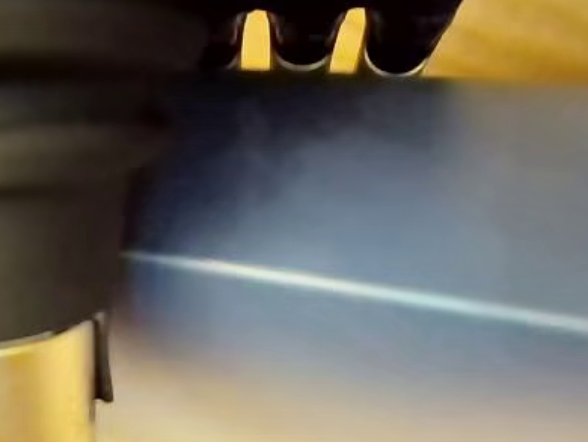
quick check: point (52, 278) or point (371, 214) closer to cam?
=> point (52, 278)
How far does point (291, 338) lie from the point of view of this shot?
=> 9.3 centimetres
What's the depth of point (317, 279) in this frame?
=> 8.2 centimetres
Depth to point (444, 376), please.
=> 9.8 centimetres
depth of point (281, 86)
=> 10.7 centimetres
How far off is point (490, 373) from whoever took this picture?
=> 9.4 centimetres
